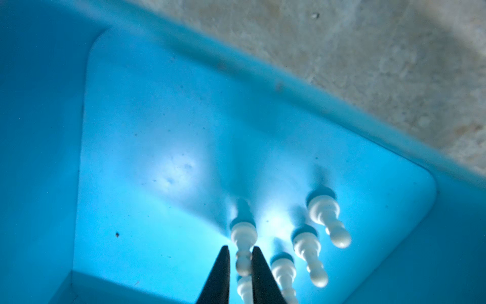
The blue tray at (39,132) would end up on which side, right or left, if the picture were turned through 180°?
right

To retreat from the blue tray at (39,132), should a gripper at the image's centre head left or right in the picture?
right

